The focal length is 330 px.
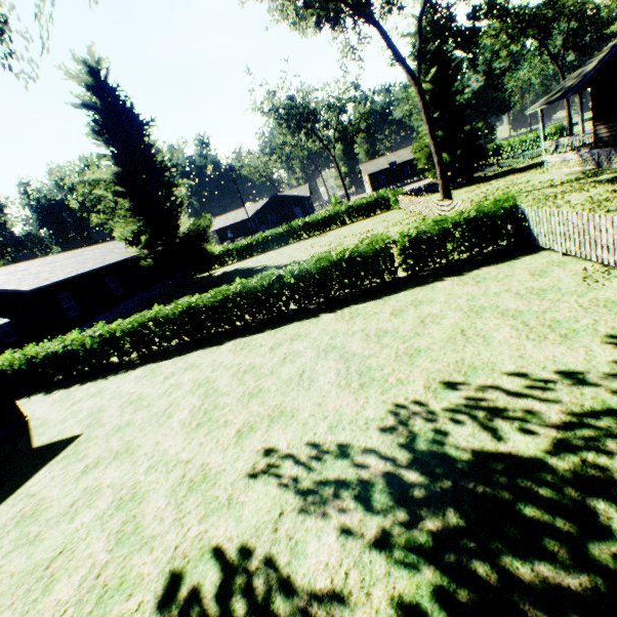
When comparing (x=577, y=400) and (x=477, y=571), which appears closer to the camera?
(x=477, y=571)

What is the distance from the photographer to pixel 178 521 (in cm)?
529

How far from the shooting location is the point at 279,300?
13.1 m

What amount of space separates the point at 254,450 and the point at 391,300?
6.85 meters

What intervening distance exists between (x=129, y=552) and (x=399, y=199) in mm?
32510

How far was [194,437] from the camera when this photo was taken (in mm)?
7384

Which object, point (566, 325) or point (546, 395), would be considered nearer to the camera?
point (546, 395)

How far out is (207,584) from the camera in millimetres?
4183

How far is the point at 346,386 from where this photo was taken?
23.9 ft

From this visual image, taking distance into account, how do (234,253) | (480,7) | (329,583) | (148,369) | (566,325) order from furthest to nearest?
1. (234,253)
2. (480,7)
3. (148,369)
4. (566,325)
5. (329,583)

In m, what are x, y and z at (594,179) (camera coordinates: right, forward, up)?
(14.93, 17.44, 6.71)

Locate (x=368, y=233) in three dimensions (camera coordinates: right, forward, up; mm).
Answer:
(4698, 26004, 5945)

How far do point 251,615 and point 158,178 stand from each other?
106 ft

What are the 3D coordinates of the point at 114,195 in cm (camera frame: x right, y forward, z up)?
(-1646, 2730, 957)

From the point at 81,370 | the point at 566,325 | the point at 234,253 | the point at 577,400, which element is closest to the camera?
the point at 577,400

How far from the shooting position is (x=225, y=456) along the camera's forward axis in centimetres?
640

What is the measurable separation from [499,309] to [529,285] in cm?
147

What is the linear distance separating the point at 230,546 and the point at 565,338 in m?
6.85

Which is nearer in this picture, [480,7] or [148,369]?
[148,369]

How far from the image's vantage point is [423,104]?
71.4ft

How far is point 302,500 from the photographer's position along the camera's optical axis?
4899mm

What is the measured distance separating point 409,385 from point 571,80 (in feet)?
89.8

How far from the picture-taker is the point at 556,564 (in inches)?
129
